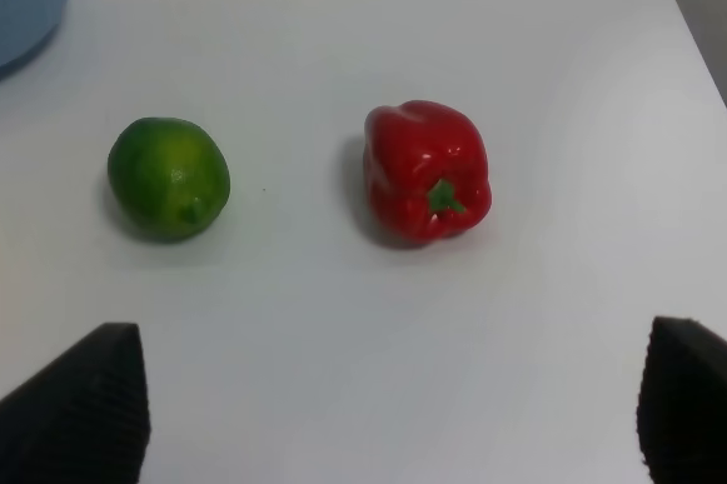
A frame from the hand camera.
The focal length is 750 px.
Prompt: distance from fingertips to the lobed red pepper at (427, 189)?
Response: It measures 304 mm.

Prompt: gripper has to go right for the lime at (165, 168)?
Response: No.

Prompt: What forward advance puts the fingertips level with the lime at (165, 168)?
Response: About 294 mm along the axis.

